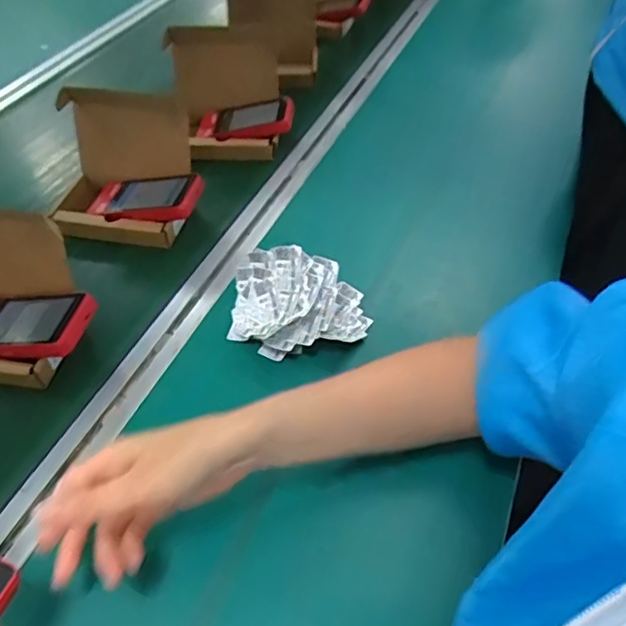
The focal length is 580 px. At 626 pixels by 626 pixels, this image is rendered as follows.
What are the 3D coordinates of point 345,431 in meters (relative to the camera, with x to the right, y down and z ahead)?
(0.022, 0.081, 0.395)

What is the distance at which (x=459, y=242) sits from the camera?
4.346 feet

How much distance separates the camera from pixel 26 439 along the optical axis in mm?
472

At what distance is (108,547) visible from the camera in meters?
0.359

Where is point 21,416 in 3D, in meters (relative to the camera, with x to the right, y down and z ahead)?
(-0.248, 0.089, 0.492)

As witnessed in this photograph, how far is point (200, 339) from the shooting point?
0.528 meters

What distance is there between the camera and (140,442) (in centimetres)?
35.1

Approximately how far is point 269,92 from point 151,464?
23.42 inches

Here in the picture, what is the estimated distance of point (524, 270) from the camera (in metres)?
1.261

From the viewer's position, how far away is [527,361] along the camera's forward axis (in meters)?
0.352

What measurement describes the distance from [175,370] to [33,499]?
0.148 metres

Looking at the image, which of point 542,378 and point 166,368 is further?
point 166,368

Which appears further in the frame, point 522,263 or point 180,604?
point 522,263

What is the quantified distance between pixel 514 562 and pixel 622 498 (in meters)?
0.084

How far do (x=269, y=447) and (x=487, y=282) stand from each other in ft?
3.529

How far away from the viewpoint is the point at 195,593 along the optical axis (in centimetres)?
40.2

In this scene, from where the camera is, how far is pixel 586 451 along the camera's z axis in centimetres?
26.0

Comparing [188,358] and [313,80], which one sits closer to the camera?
[188,358]

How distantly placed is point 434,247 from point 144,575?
3.800 ft

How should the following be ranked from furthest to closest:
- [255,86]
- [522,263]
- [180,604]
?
1. [522,263]
2. [255,86]
3. [180,604]

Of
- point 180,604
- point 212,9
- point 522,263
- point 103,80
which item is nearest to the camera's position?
point 180,604

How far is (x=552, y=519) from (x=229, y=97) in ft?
2.304

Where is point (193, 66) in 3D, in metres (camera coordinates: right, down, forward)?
(-0.161, -0.332, 0.778)
